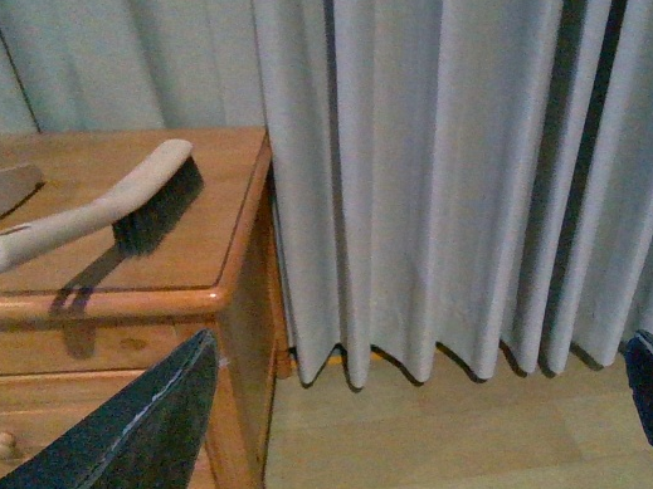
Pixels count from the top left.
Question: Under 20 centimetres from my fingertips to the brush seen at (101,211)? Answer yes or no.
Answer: No

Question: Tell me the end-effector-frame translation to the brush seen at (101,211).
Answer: 22.4 centimetres to the left; 10.8 centimetres down; 26.8 centimetres forward

